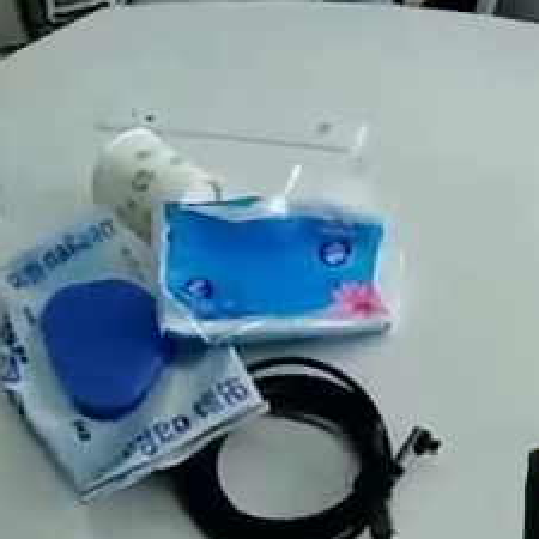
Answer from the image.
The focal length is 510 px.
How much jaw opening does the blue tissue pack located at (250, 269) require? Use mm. 83
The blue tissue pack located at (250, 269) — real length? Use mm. 144
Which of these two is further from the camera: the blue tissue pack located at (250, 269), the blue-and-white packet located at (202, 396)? blue tissue pack
